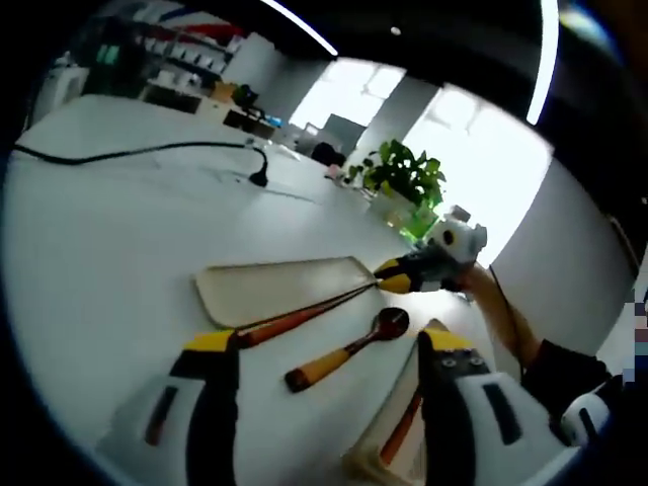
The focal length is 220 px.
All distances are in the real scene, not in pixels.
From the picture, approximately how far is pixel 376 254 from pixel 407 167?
60.1cm

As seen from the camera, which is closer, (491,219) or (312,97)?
(491,219)

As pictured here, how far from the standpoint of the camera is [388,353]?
0.18 m

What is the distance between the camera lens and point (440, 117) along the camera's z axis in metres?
2.14

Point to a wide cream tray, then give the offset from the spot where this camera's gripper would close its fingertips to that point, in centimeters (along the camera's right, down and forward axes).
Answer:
(273, 289), offset (-4.6, -0.8, 5.1)

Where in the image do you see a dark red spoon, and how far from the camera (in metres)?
(344, 354), 0.145 metres

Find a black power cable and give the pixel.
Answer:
(132,152)

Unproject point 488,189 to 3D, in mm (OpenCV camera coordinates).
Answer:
(1784, -559, 1846)

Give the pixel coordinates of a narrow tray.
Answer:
(375, 451)

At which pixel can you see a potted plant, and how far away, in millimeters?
(405,177), 849 millimeters

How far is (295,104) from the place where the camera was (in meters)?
3.60

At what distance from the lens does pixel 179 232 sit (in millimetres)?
154

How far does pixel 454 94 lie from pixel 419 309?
10.000 feet

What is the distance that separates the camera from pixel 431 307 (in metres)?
0.36

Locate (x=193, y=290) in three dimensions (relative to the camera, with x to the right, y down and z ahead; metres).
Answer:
(-0.096, 0.036, 0.123)

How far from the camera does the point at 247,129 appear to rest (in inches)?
99.96

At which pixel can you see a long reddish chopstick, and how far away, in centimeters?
[304,319], 16.4 centimeters

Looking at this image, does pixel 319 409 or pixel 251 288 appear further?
pixel 251 288

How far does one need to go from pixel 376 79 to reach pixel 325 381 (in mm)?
3765

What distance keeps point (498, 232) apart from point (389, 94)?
236.5cm

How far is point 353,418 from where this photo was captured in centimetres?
10.4

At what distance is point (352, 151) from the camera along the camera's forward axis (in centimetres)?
251.9

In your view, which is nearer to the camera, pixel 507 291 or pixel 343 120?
pixel 507 291
